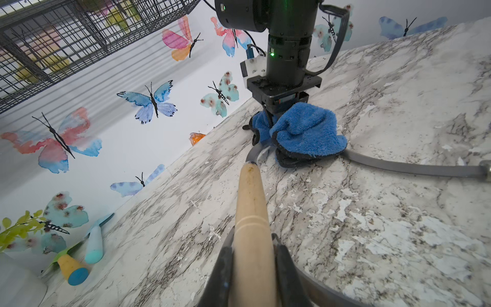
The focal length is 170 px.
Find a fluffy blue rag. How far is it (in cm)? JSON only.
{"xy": [304, 132], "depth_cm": 23.1}
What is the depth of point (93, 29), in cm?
37.5
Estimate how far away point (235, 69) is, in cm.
59.6
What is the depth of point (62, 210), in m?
0.42
